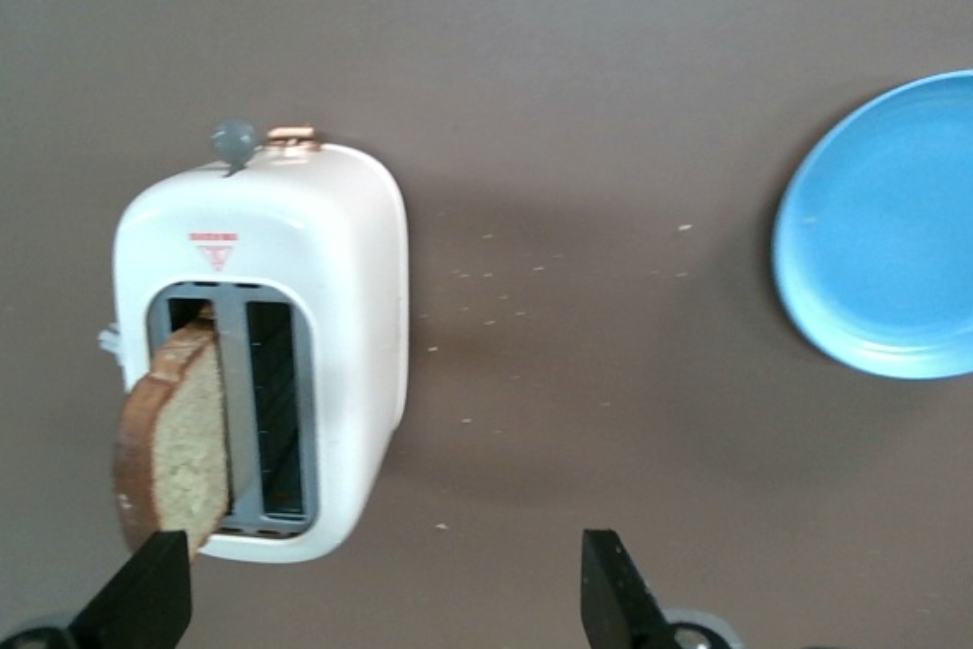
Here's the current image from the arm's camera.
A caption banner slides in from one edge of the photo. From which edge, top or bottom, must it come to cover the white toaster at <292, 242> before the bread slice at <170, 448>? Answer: top
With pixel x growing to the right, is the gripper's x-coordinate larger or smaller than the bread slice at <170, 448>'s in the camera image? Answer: larger
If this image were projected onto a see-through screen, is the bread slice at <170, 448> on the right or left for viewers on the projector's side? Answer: left
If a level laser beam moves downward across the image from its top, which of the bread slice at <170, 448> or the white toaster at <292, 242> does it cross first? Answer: the white toaster
